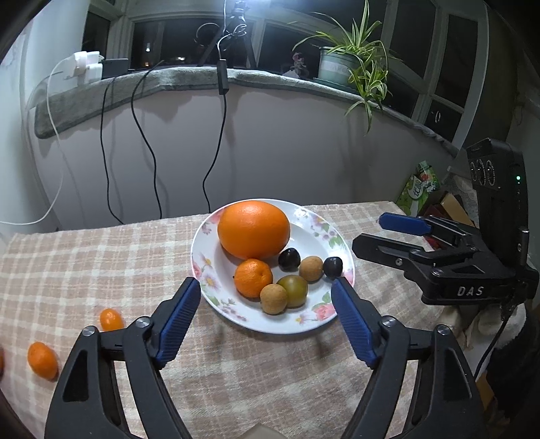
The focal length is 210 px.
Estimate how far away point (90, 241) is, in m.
0.205
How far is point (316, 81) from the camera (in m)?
0.443
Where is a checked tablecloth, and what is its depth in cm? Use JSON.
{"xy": [101, 263], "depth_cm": 18.9}
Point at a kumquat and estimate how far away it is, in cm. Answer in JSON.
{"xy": [111, 319], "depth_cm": 13.5}
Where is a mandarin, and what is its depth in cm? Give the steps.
Location: (253, 278)
Edge pixels: (239, 292), (265, 262)
Span in pixels = √((265 - 239)² + (292 - 262)²) = 40 px
Physical span ≈ 3.8 cm
Distance = focal length · physical span / span in pixels = 210 · 3.8 / 40 = 19.9 cm
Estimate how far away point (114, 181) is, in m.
0.356
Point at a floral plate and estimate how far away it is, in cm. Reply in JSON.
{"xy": [203, 243], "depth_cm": 21.1}
